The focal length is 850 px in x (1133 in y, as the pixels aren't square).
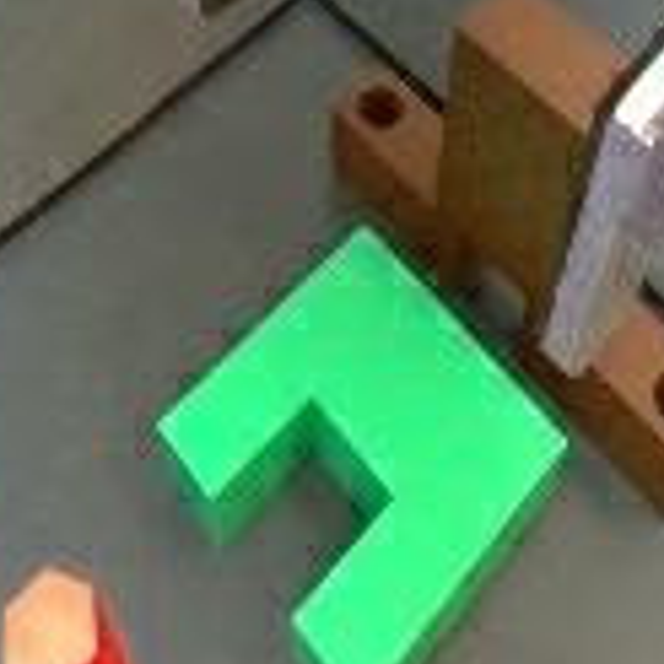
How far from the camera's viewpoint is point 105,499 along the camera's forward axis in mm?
310

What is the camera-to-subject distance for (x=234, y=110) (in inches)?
15.59

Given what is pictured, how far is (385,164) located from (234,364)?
3.70 inches

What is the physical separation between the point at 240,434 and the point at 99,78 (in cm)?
15.6

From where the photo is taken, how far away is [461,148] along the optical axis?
0.994ft

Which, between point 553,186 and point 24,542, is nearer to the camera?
point 553,186

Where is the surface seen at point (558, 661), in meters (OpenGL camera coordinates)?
(0.076, -0.083, -0.285)

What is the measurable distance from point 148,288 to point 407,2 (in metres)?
0.162

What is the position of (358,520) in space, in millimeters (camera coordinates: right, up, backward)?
(10, -51, -307)

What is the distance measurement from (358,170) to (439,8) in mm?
79

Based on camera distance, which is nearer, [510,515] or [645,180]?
[645,180]

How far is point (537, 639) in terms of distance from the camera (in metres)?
0.288

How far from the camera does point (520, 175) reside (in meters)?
0.285

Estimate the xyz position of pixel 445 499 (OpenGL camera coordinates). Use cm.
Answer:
(3.7, -4.1, -27.8)

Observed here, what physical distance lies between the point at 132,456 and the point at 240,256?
0.080m

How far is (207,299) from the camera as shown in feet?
1.144

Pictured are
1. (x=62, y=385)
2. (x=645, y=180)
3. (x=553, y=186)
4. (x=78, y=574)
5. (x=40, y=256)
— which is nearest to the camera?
(x=645, y=180)

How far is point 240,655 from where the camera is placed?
0.286 meters

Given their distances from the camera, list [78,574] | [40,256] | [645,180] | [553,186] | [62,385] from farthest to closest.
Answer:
[40,256] → [62,385] → [78,574] → [553,186] → [645,180]

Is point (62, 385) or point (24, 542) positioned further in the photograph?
point (62, 385)

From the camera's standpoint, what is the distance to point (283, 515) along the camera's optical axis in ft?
1.010

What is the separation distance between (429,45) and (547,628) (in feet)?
0.688

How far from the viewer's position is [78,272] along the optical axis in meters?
0.355
